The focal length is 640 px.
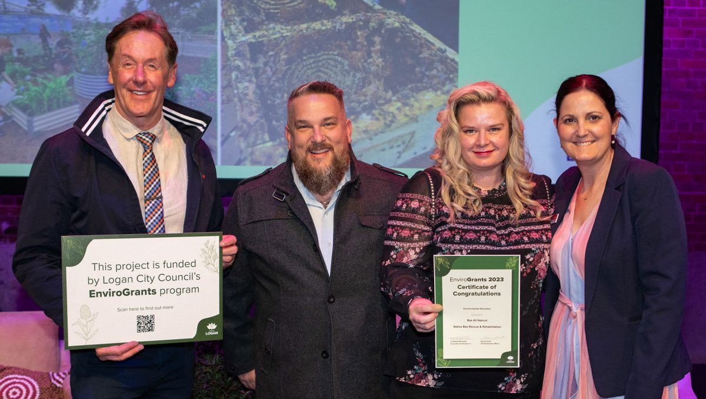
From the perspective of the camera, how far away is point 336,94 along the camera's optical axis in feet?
8.70

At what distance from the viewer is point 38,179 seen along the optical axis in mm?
2285

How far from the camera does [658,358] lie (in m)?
2.15

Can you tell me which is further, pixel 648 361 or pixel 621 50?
pixel 621 50

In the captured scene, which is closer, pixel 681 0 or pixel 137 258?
pixel 137 258

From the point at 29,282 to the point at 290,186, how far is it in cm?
101

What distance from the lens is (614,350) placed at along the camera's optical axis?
2.26 m

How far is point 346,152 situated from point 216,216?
62 cm

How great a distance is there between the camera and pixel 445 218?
230cm

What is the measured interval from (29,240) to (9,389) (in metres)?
1.46

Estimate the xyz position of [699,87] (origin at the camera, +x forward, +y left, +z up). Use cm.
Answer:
(530, -287, 92)

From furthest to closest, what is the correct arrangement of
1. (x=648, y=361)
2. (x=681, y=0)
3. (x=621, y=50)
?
(x=681, y=0) → (x=621, y=50) → (x=648, y=361)

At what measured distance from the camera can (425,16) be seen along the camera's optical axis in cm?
414

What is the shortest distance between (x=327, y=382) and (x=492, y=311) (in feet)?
2.38

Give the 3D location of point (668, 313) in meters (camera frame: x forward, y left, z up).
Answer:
(2.17, -1.07, -0.39)

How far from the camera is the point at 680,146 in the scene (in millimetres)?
5344

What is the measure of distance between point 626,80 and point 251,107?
244 centimetres

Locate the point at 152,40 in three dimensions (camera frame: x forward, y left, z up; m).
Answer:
(2.44, 0.77, 0.61)

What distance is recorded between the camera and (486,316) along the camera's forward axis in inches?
84.6

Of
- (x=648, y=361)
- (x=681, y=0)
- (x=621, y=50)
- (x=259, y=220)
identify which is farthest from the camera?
(x=681, y=0)

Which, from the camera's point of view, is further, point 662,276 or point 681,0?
point 681,0

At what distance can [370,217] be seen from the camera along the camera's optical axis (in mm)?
2541

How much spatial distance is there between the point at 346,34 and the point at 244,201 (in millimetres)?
1942
